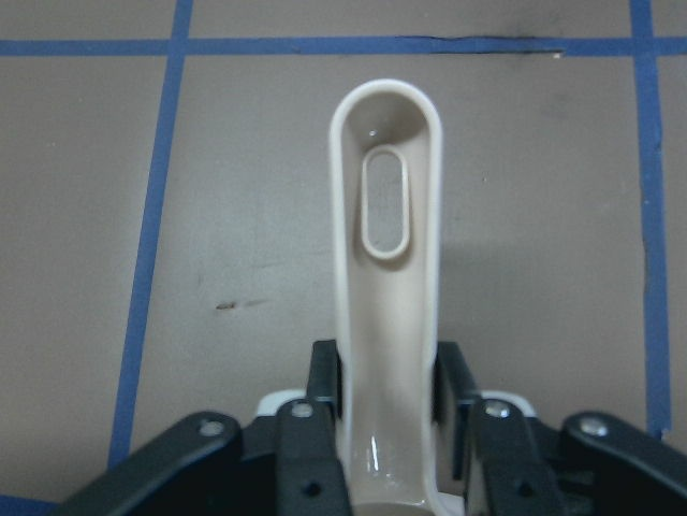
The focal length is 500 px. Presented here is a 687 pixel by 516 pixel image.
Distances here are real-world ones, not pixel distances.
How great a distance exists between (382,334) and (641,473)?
3.26 inches

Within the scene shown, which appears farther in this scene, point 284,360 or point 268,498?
point 284,360

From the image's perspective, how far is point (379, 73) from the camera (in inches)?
10.13

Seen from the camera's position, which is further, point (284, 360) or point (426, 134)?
point (284, 360)

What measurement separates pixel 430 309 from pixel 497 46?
170 mm

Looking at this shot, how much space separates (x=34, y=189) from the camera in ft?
0.889

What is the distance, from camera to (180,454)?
91 millimetres

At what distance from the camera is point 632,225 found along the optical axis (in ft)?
0.736

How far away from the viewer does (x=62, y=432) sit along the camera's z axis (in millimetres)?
240

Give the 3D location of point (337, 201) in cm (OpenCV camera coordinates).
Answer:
(-0.3, -1.5, 13.8)

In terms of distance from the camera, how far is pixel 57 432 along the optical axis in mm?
240

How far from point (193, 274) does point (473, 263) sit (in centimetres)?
13.6

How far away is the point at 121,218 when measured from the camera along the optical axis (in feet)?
0.852

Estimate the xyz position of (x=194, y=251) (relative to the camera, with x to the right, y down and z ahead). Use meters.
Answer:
(-0.077, -0.003, 0.250)

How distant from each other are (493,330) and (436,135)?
0.372ft

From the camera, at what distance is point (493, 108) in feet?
0.803

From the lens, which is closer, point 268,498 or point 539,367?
point 268,498

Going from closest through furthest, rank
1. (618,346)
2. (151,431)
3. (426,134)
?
(426,134) < (618,346) < (151,431)

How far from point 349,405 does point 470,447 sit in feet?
0.155

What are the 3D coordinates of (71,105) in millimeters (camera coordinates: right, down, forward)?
(-156, -85, 279)

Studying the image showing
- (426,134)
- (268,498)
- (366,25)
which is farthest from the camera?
(366,25)

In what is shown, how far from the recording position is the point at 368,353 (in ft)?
0.525

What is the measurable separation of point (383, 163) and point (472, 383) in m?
0.142
